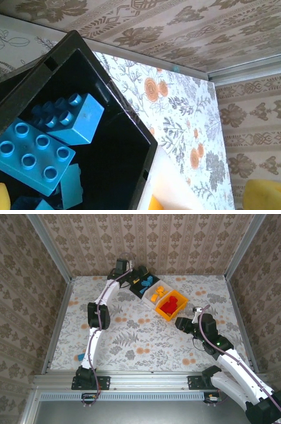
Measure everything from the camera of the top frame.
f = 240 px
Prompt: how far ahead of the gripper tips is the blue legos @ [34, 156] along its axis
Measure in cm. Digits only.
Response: 5.4

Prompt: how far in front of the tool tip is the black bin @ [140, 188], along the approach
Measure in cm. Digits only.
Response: 6.5

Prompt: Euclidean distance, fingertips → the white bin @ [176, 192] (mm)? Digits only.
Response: 171

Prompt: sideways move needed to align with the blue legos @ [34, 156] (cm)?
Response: 5.8 left

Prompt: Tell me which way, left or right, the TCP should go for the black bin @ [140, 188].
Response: right

